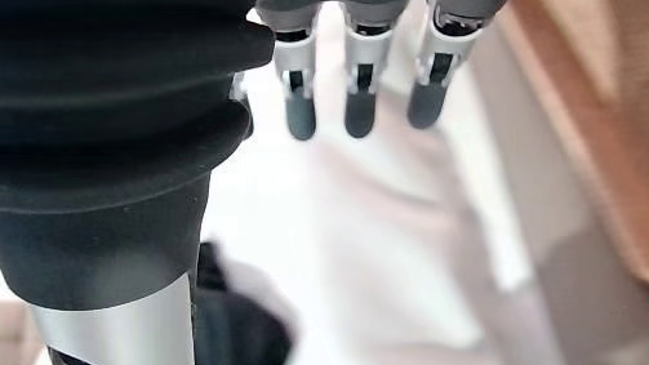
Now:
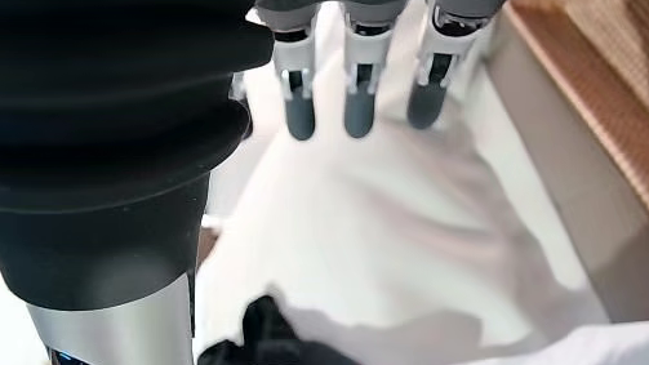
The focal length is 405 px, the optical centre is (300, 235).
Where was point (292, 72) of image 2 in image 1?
on the gripper
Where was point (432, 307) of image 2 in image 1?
[373, 273]
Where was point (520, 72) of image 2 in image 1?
[494, 52]
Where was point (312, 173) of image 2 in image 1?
[273, 130]
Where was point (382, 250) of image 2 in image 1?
[331, 213]
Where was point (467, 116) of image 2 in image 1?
hidden
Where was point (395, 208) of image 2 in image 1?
[350, 172]
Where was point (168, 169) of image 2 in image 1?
on the gripper
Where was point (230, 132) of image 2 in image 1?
on the gripper
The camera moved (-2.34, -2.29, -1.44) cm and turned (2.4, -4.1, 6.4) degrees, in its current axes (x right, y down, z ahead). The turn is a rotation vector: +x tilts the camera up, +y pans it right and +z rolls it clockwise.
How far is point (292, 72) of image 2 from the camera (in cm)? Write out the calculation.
Same point in image 1: it moves with the camera, so can't triangulate
Depth by eye ≈ 14.5 cm
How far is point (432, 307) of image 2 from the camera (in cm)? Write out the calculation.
Same point in image 1: (373, 273)
Lens distortion: small
Without the rotation = (373, 273) rotated by (-2.4, 4.1, -6.4) degrees = (409, 281)
Shift in y = 281 − 307 = -26 px
Pixels from centre = 281 − 235 = 46 px
Depth = (focal length × move down − pixels from centre × move ahead) / shift = (405 × (-2.29) − 46 × (-1.44)) / (-26) = (-927.45 − (-66.24)) / (-26) = -861.21 / (-26) = 33.1 cm
